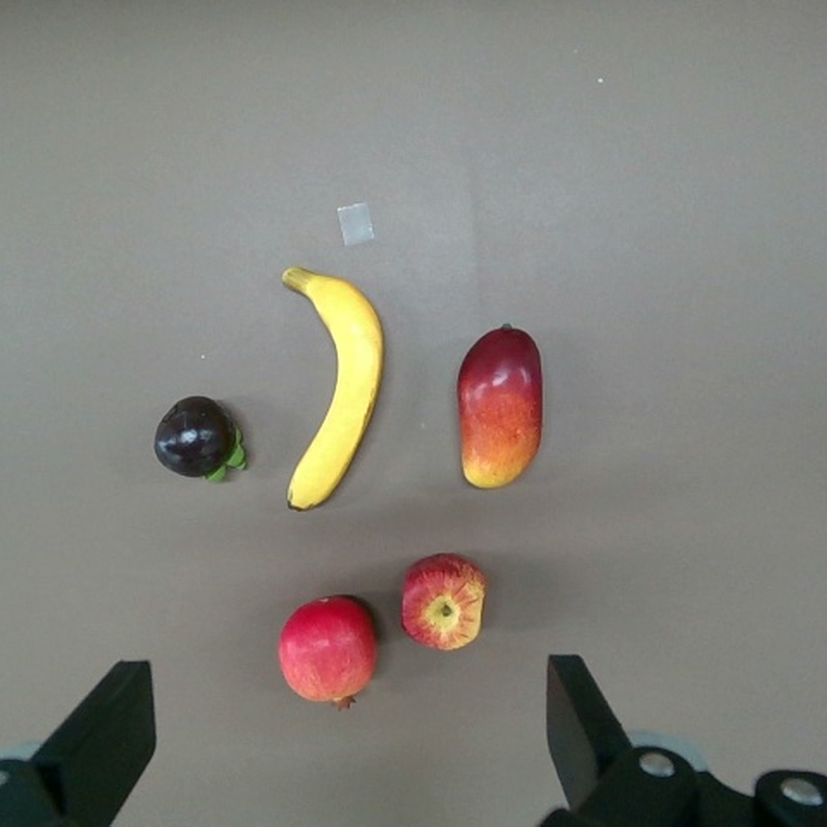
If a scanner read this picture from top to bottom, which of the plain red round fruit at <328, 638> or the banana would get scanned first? the banana
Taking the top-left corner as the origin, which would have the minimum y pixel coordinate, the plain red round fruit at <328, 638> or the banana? the banana
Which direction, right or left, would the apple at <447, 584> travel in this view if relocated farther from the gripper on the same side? right
